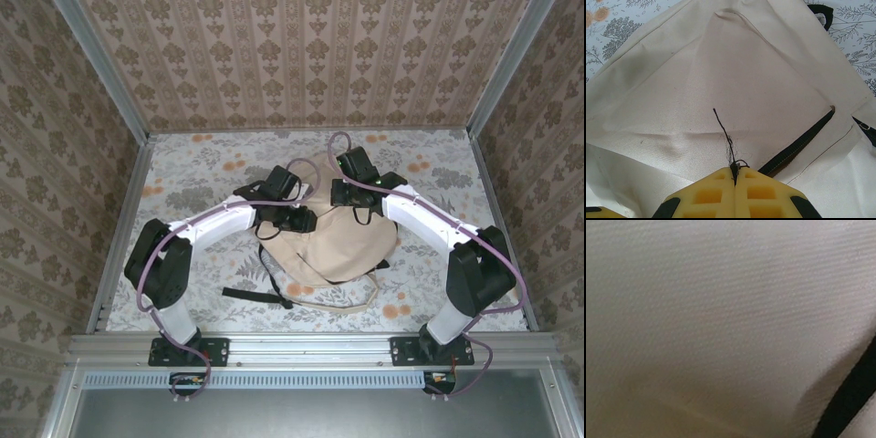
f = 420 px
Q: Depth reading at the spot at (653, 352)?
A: ~9.7 centimetres
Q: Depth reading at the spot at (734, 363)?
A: ~10.3 centimetres
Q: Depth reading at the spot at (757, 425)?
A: ~10.9 centimetres
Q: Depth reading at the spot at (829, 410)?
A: ~11.2 centimetres
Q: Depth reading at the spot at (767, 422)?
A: ~10.9 centimetres
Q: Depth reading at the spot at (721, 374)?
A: ~10.3 centimetres
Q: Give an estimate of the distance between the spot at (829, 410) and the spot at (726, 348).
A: ~3.5 centimetres
